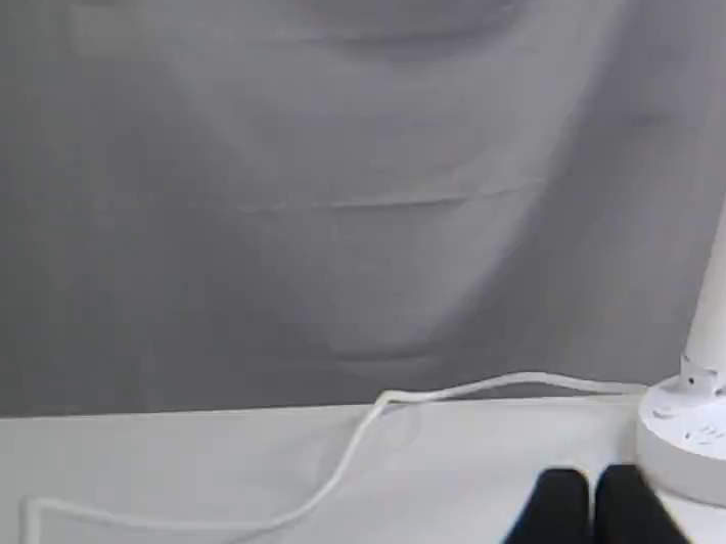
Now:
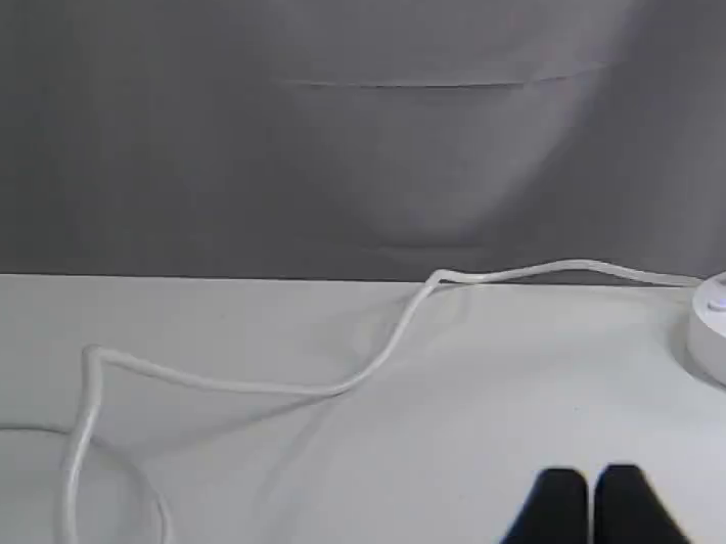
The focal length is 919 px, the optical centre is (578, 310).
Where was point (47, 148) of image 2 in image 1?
out of view
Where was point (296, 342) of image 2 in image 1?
[242, 473]
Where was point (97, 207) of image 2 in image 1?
[41, 341]
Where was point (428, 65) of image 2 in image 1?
[375, 187]
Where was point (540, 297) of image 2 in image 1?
[489, 412]
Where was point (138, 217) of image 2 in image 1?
[83, 349]
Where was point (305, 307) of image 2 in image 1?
[252, 436]
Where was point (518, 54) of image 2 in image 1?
[463, 172]
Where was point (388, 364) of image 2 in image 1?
[336, 491]
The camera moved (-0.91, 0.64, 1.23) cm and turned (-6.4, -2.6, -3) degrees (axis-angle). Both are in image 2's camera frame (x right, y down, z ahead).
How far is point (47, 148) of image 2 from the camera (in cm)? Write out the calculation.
Same point in image 1: out of view, so can't triangulate
Depth by eye ≈ 145.1 cm
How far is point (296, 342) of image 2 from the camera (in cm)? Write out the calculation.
Same point in image 1: (242, 473)
Lens distortion: small
Corrected for the turn = (242, 473) rotated by (6.4, 2.6, 3) degrees = (287, 351)
Parallax in x = 287 - 296 = -9 px, too small to triangulate
Depth by eye ≈ 61.2 cm
